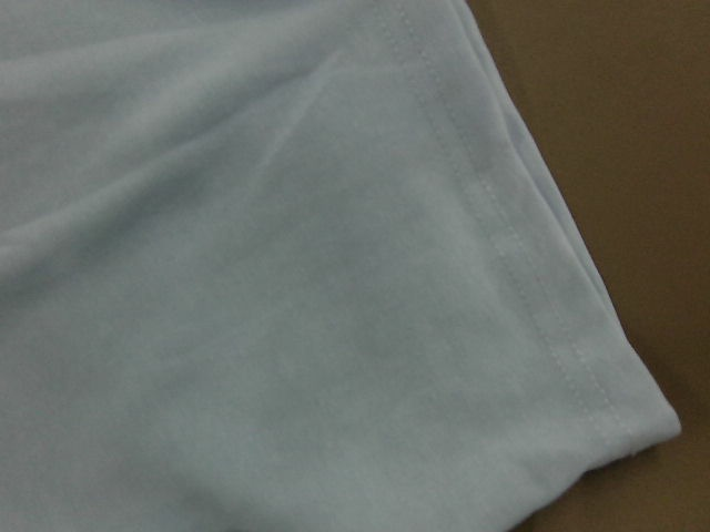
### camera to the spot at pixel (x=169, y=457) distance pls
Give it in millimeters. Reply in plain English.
The depth of the spot at pixel (x=169, y=457) is 142 mm.

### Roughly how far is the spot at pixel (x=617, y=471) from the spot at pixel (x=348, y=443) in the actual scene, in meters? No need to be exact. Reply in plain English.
The actual distance between the spot at pixel (x=617, y=471) and the spot at pixel (x=348, y=443) is close to 0.08 m.

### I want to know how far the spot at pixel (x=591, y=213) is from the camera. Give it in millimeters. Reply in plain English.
Measured from the camera, the spot at pixel (x=591, y=213) is 152 mm away.

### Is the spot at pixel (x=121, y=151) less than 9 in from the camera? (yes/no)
Yes

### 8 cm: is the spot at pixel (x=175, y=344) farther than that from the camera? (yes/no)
Yes

